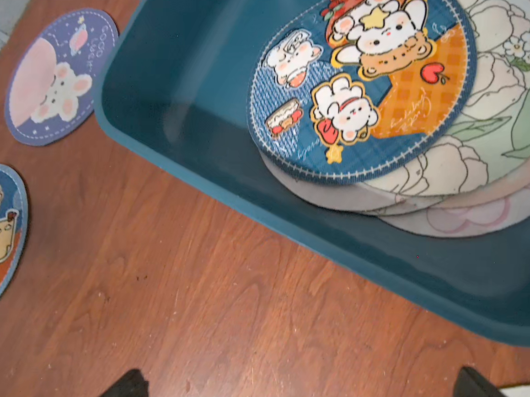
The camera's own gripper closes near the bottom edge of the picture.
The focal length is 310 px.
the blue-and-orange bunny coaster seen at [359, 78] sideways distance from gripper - right by 40 mm
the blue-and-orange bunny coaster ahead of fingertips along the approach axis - 191 mm
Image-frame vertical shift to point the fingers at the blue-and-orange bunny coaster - up
